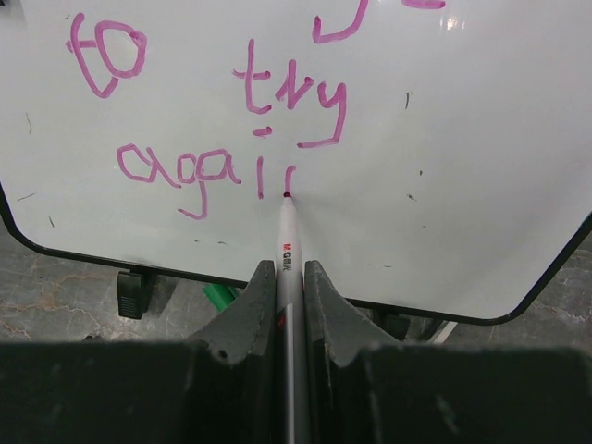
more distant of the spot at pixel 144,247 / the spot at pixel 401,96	the spot at pixel 144,247
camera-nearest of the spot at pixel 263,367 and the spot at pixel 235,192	the spot at pixel 263,367
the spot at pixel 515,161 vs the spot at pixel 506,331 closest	the spot at pixel 515,161
